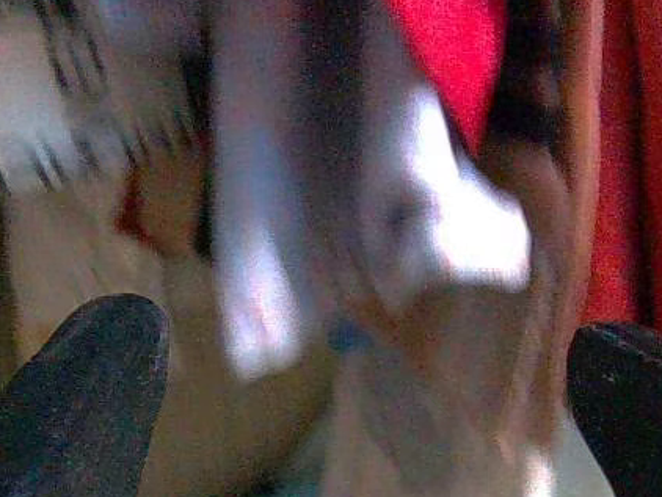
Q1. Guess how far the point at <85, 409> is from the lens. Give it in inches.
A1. 3 in.

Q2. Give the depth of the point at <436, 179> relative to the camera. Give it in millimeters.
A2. 109 mm.

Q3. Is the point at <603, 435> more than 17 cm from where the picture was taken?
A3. Nope.

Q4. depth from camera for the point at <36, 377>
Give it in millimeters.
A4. 72 mm.

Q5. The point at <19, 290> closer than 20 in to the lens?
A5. Yep.

